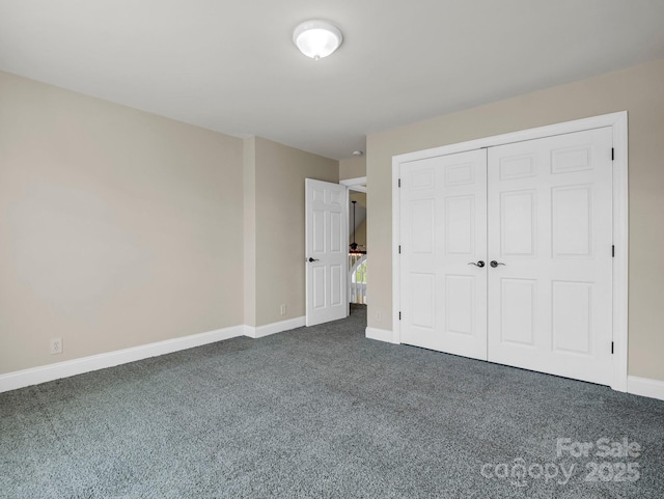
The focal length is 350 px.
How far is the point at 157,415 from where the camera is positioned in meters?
2.34

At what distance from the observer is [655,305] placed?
2.59 meters

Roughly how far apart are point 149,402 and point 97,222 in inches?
67.7

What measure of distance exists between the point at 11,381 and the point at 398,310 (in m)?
3.52

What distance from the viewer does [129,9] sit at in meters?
1.99

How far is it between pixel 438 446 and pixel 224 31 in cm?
280

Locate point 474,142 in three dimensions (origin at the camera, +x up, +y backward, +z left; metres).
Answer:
(1.05, -3.42, -1.40)

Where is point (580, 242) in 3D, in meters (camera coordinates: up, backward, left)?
(0.06, -2.89, -2.05)

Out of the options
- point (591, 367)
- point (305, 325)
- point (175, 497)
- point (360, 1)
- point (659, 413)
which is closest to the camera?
point (175, 497)

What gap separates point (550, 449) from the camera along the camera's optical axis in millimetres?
1930

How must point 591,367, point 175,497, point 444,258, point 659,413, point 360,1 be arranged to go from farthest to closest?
point 444,258 → point 591,367 → point 659,413 → point 360,1 → point 175,497

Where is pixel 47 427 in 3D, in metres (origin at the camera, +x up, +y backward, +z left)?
(-1.11, -2.17, 1.77)

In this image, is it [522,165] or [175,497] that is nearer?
[175,497]

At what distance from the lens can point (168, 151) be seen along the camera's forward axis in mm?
3717

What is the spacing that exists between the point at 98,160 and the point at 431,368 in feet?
11.8

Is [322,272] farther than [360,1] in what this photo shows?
Yes

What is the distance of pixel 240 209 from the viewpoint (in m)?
4.44

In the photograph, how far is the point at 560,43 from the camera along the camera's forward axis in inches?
91.3

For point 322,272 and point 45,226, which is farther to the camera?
point 322,272

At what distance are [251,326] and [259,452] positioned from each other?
254 centimetres

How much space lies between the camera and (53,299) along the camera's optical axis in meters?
2.96

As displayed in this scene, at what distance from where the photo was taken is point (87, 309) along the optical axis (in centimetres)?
315

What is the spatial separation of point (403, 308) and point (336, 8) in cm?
294
